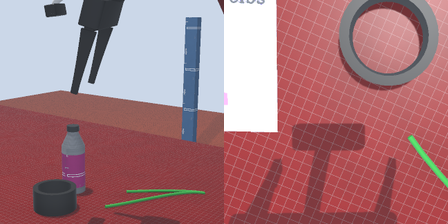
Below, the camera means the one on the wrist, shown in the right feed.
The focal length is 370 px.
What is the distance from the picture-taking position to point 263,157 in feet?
1.429

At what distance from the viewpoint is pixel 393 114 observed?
41.2cm

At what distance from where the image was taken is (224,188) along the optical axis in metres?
0.446

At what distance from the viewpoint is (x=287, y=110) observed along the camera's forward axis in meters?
0.424

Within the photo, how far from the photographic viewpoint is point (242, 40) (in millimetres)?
418

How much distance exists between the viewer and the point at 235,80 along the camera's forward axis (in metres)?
0.426

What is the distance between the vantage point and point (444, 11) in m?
0.389
